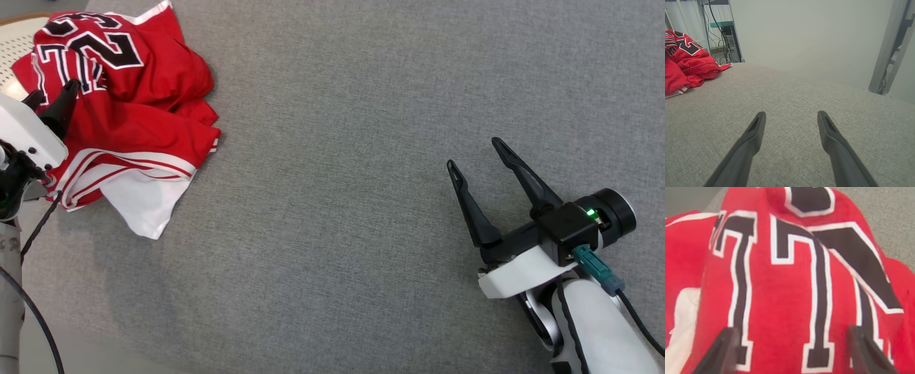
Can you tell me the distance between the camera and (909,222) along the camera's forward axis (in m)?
0.295

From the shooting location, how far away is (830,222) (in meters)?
0.128

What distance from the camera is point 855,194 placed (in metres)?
0.314

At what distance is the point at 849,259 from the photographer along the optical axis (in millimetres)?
124

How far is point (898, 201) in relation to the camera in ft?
1.040
